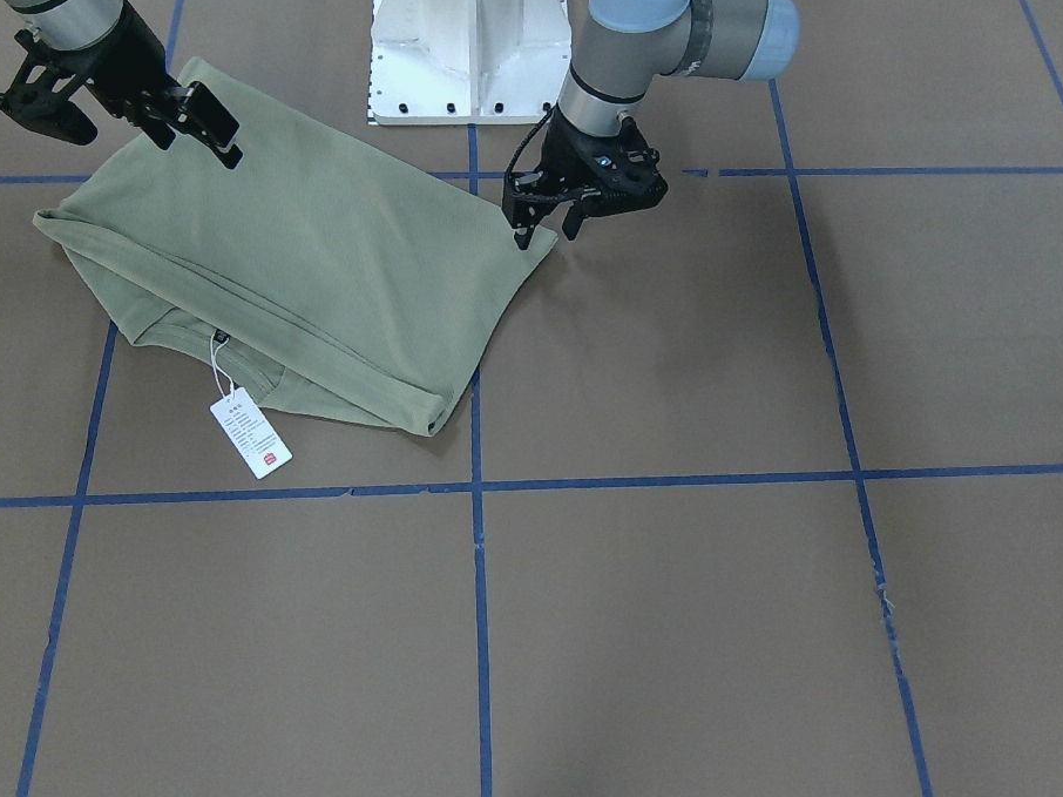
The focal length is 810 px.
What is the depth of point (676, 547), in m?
0.817
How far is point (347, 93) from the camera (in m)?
1.049
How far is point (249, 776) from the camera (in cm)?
71.7
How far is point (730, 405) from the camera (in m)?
0.886
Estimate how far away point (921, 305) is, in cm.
95.4
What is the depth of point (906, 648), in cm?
78.4
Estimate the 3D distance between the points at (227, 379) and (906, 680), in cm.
74.7
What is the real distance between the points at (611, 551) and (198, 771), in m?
0.424
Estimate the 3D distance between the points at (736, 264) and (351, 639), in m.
0.597
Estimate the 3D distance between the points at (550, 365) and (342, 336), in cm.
23.3
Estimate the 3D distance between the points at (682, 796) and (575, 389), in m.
0.406
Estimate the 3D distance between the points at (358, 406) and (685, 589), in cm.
38.3
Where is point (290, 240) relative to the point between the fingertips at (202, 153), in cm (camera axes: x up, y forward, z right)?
-7.0, 10.7, 5.8
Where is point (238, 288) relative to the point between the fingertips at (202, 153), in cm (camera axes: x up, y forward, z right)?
-12.9, 7.8, 0.9
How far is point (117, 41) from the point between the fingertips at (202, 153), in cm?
16.7
